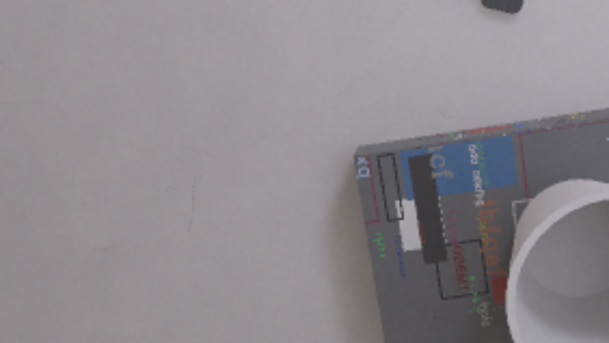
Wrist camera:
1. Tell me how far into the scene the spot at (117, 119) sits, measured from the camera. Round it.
43 cm
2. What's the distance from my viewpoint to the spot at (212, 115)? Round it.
42 cm
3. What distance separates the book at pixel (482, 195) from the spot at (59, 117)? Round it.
20 cm
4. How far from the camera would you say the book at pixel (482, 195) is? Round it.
38 cm
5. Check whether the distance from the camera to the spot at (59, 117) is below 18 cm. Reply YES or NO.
NO
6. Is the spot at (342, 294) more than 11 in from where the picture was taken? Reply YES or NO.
YES
